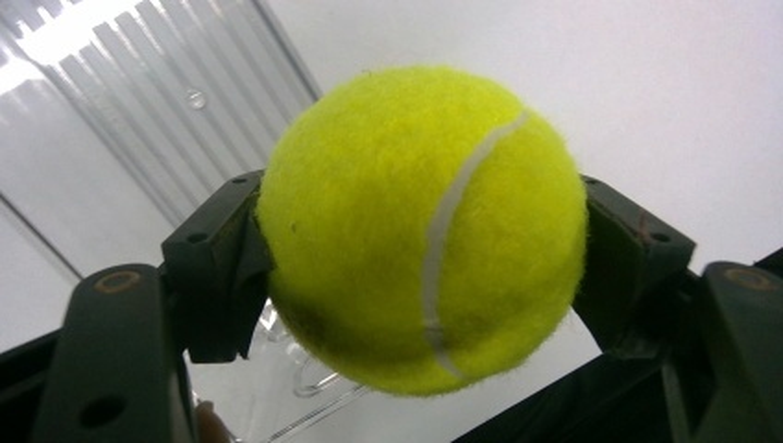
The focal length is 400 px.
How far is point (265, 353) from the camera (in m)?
0.220
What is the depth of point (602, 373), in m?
0.322
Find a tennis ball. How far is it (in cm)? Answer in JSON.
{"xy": [421, 213], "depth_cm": 6.9}
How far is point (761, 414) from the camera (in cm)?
4.9
